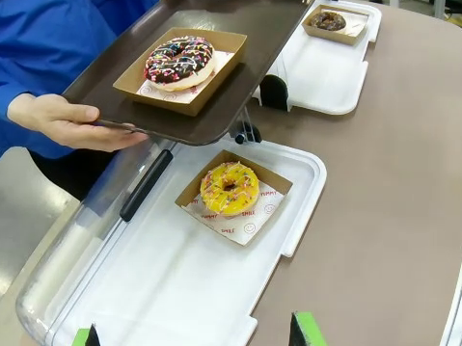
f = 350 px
Estimate, in the real 3D scene, the distance from the dark chocolate donut @ (180, 57) to the yellow donut @ (231, 187). Measure in centimetres. Leave out the unit.
Answer: 22
Depth-wise, which is further back, the yellow donut @ (231, 187) or the dark chocolate donut @ (180, 57)?
Answer: yellow donut
Looking at the picture, what's the actual width of the yellow donut @ (231, 187), in centimetres? Leave out the unit.
Answer: 9
